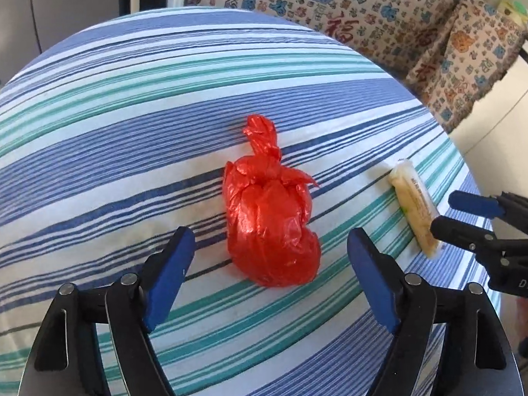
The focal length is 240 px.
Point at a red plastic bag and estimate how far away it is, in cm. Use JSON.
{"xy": [268, 202], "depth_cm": 12.5}
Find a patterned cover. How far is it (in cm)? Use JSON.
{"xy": [105, 148], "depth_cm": 13.4}
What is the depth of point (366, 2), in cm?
60.3
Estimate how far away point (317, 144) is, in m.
0.195
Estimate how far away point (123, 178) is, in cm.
13.0
